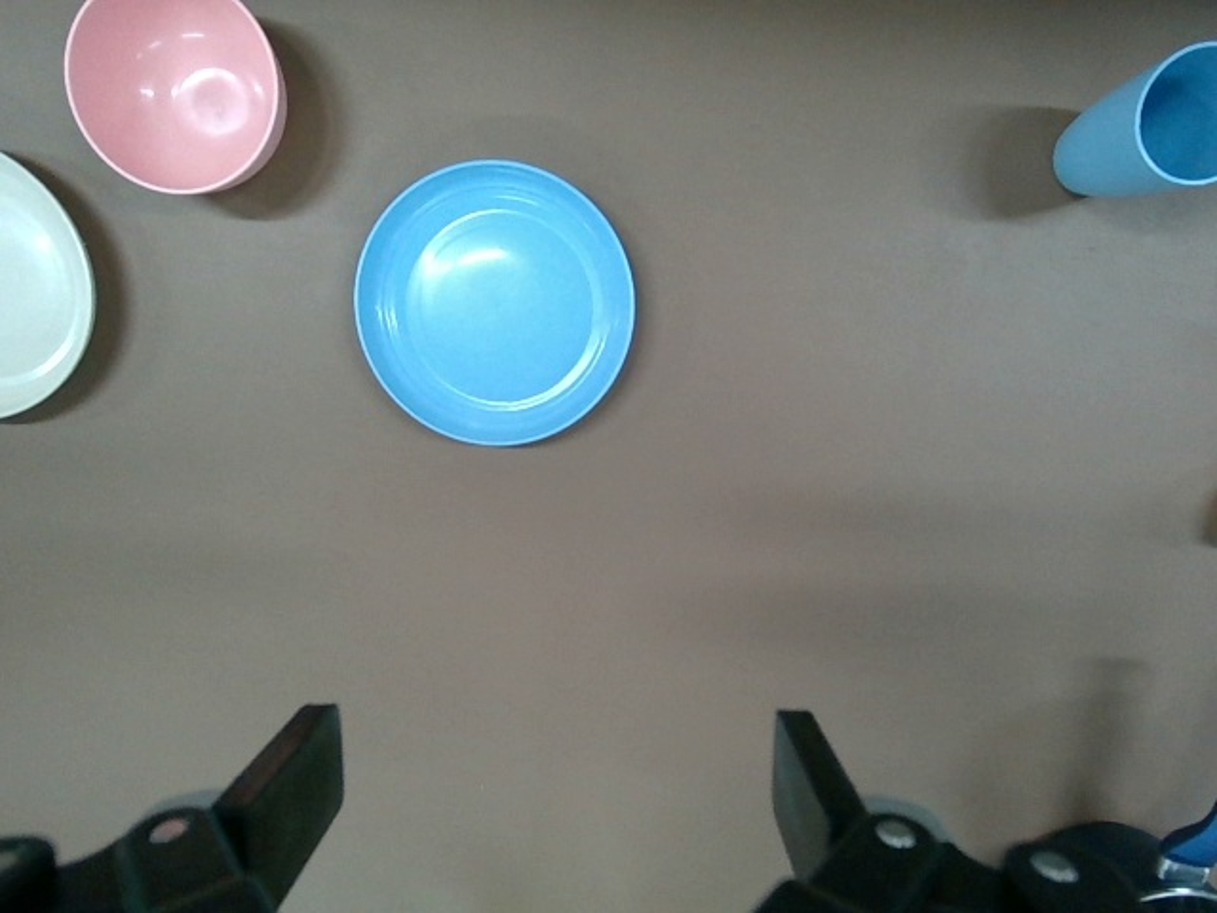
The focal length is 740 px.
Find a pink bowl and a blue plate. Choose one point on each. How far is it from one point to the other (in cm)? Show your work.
Pink bowl: pixel (175, 80), depth ≈ 50.1 cm
Blue plate: pixel (491, 280), depth ≈ 53.3 cm
Gap across the image ≈ 25.0 cm
Depth gap = 53.3 − 50.1 = 3.2 cm
Distance = √(gap across the image² + depth gap²) = √(25.0² + 3.2²) = 25.2 cm
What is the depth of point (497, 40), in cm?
51.2
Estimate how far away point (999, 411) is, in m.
0.555
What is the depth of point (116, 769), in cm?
60.7
